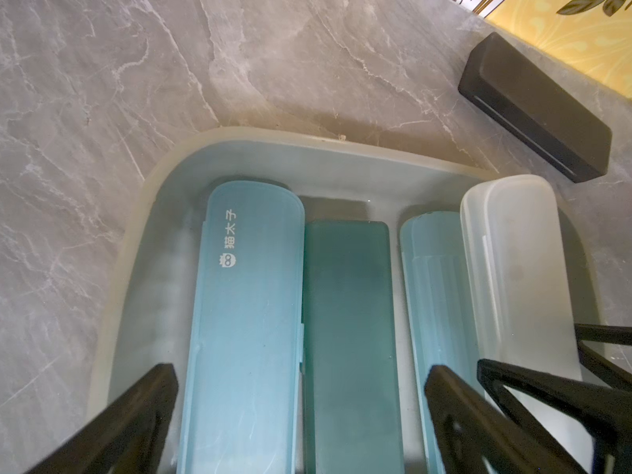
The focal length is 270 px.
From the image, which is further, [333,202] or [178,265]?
[333,202]

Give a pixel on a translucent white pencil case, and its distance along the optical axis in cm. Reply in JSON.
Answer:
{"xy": [510, 254], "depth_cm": 18.9}

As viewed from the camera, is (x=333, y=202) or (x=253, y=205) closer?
(x=253, y=205)

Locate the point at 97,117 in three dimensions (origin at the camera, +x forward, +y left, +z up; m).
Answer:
(0.186, 0.166, 0.085)

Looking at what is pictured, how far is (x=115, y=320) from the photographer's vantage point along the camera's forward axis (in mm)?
123

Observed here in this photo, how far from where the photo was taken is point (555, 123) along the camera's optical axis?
0.32 m

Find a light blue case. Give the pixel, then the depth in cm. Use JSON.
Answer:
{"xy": [247, 307], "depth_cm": 18.0}

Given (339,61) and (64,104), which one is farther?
(339,61)

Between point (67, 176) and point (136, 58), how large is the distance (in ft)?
0.34

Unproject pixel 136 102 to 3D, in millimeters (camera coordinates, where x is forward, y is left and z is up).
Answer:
(196, 142, 100)

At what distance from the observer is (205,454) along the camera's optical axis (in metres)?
0.16

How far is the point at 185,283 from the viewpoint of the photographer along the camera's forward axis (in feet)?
0.63

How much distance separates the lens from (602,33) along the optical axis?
0.37 meters

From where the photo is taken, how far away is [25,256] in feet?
0.53

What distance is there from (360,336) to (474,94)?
28.2cm

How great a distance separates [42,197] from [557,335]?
1.194ft

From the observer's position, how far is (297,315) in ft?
0.63

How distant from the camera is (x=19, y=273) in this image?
159mm

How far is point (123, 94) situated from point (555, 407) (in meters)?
0.34
